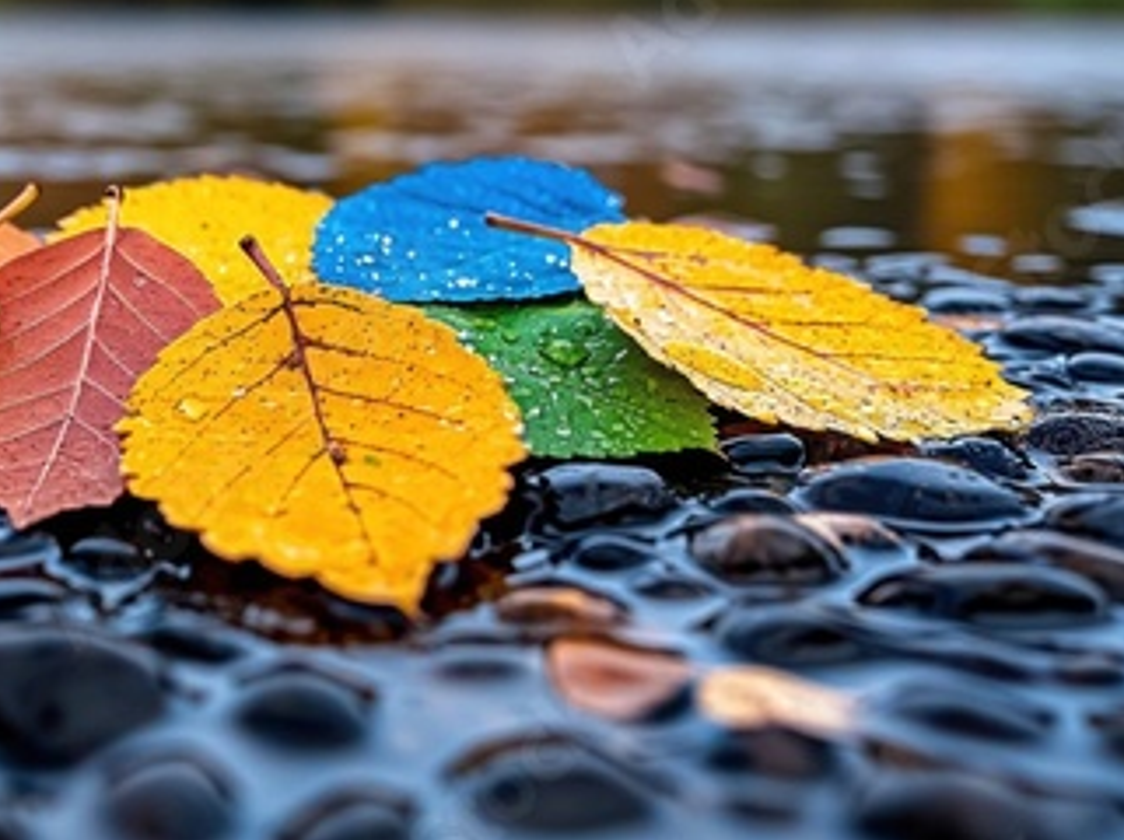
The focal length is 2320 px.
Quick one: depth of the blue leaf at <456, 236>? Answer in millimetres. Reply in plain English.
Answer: The blue leaf at <456, 236> is at a depth of 398 mm.
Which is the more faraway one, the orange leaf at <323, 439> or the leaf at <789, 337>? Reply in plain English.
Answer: From the camera's viewpoint, the farther of the orange leaf at <323, 439> and the leaf at <789, 337> is the leaf.
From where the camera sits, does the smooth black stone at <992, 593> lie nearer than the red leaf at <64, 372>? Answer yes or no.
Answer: yes
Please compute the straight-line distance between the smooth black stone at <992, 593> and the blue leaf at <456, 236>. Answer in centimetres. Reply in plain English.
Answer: The direct distance between the smooth black stone at <992, 593> and the blue leaf at <456, 236> works out to 13.2 cm.
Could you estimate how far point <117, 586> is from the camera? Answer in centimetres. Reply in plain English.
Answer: Along the camera's viewing axis, point <117, 586> is 29.8 cm out.
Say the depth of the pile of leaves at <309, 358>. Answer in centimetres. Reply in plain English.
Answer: The z-distance from the camera to the pile of leaves at <309, 358> is 33.4 cm.
